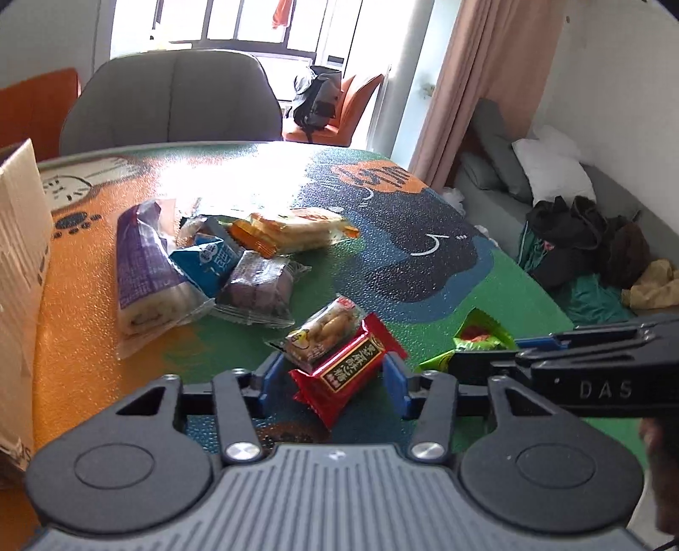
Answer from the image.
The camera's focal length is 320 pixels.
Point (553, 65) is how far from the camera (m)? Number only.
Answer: 1.474
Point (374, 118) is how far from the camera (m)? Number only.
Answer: 1.763
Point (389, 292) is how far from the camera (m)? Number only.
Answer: 0.238
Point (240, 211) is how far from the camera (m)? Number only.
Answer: 0.243
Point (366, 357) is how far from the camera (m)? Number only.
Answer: 0.159
